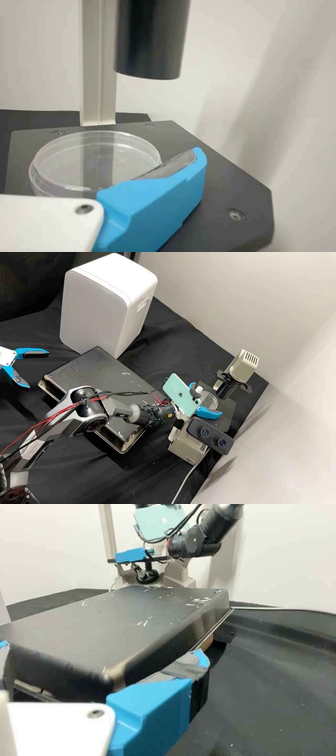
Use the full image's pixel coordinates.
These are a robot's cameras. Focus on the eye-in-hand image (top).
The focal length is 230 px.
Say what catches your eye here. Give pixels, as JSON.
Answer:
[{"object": "dark objective", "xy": [152, 37]}, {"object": "clear round petri dish", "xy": [94, 160]}]

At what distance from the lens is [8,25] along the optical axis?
1.848 feet

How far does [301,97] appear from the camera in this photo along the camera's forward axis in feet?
0.984

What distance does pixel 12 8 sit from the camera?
0.549m
